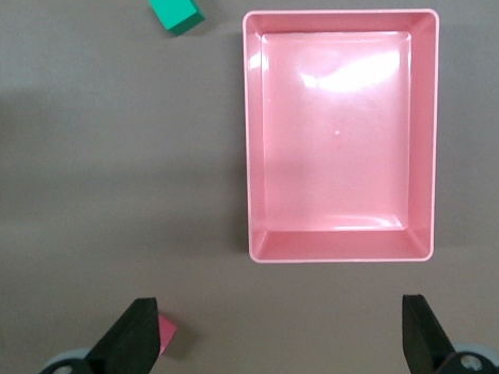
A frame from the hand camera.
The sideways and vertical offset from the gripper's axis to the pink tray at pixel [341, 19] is 0.06 metres to the right and 0.19 metres up.
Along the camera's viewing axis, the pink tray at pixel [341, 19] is 0.54 metres out.
